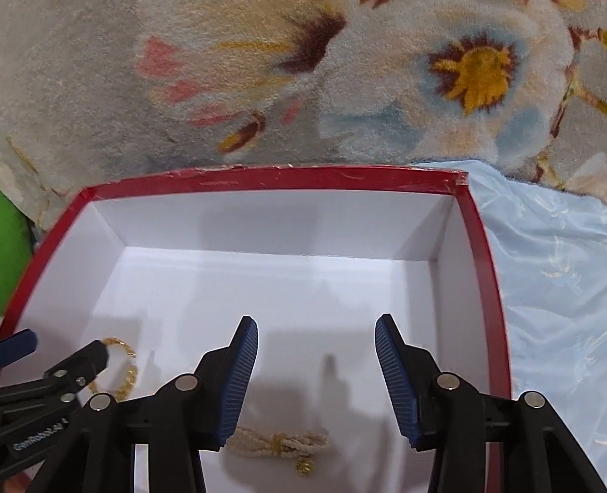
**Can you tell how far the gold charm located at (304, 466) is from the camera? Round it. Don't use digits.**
fifteen centimetres

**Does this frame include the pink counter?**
no

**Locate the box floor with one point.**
(282, 296)

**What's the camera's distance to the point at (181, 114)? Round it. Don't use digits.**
twenty-three centimetres

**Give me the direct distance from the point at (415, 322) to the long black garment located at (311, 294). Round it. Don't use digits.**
not in the image

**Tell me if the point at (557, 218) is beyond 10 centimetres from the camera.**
yes

